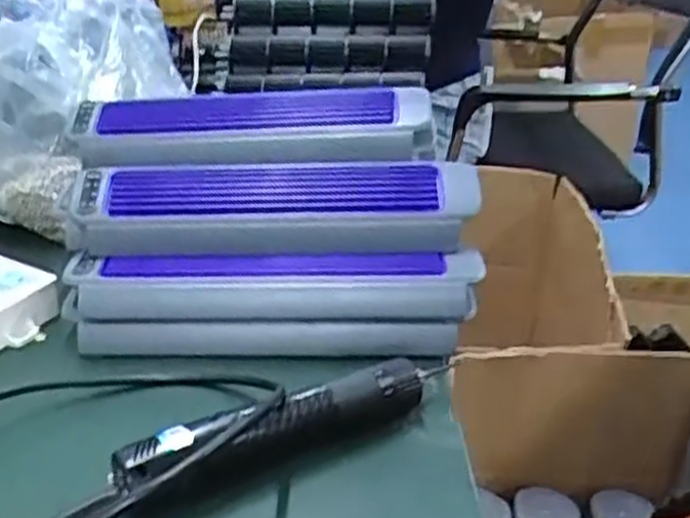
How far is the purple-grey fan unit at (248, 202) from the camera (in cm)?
60.7
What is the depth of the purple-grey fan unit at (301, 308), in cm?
58.4
